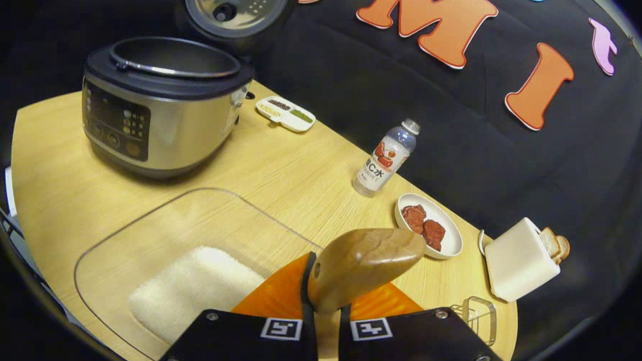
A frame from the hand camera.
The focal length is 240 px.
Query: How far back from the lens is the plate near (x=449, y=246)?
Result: Looks like 442 millimeters.
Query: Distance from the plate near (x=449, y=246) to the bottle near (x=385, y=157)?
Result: Roughly 275 millimeters in a straight line.
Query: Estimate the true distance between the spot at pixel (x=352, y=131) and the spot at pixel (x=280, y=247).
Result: I'd say 535 millimeters.
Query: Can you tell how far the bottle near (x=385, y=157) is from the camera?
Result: About 437 millimeters.
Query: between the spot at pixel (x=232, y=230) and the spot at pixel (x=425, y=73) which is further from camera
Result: The spot at pixel (x=425, y=73) is deeper.
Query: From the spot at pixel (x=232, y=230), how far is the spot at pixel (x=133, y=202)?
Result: The distance is about 142 millimeters.
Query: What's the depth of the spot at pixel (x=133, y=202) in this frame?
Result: That's 221 millimeters.
